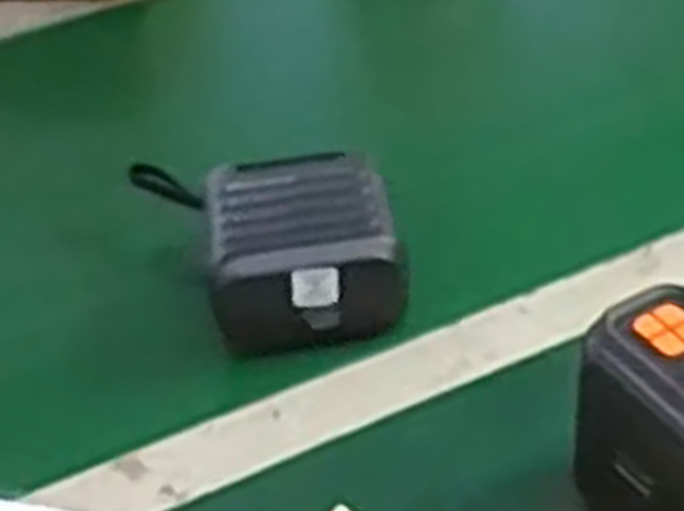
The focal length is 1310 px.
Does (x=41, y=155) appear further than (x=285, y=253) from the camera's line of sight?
Yes

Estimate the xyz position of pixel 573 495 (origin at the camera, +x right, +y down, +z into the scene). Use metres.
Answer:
(0.092, 0.095, 0.513)

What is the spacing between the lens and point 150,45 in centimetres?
87.6

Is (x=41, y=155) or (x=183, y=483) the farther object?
(x=41, y=155)

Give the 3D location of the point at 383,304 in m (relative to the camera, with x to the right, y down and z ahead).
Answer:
(0.019, 0.023, 0.597)

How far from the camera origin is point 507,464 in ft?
1.740

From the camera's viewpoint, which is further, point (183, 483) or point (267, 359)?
point (267, 359)

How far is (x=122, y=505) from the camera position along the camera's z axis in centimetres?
54.2

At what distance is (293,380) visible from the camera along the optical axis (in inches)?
23.63

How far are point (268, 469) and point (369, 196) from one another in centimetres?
14.0

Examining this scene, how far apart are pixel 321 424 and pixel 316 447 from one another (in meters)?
0.014

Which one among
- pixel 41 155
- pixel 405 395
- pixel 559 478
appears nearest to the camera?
pixel 559 478

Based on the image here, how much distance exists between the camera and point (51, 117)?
2.812ft

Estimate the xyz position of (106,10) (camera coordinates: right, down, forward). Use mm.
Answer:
(-156, -162, 878)

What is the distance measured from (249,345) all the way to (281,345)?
16mm

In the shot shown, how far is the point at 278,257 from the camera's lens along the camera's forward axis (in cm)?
58.4

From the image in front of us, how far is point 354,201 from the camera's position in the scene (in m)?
0.608

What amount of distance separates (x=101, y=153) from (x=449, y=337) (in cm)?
35.0

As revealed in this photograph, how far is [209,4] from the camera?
89.1 cm

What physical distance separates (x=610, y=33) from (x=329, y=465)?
0.748 meters

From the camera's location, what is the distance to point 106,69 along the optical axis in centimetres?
87.2

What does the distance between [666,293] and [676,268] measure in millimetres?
149

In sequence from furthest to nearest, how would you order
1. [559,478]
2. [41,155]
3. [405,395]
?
[41,155]
[405,395]
[559,478]
